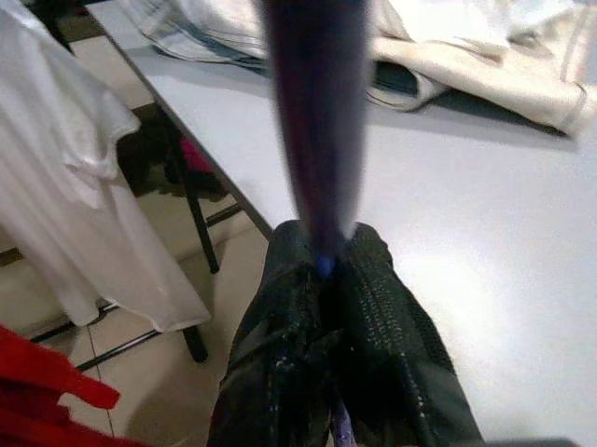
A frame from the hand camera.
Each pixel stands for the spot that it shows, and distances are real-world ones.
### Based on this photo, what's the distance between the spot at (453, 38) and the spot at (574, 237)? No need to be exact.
Roughly 17cm in a straight line.

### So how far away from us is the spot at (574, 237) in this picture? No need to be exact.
The spot at (574, 237) sits about 20cm away.

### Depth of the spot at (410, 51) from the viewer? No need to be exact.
25cm or so.

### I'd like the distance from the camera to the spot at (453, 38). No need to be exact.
Around 28cm.

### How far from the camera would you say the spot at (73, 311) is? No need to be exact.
Somewhere near 92cm.

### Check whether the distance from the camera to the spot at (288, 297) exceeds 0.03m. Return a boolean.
true

